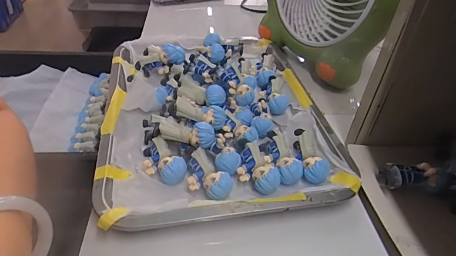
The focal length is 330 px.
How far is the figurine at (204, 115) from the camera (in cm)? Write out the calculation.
Edge pixels: (175, 102), (227, 120)
Real span ≈ 6.0 cm
Span in pixels = √((227 − 175)² + (120 − 102)²) = 55 px
Depth = focal length × real span ÷ span in pixels = 330 × 6.0 ÷ 55 = 36.0 cm
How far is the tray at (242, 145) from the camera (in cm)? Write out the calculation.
Edge pixels: (93, 175), (359, 175)
Real span ≈ 33.7 cm
Span in pixels = 359 − 93 = 266 px
Depth = focal length × real span ÷ span in pixels = 330 × 33.7 ÷ 266 = 41.8 cm
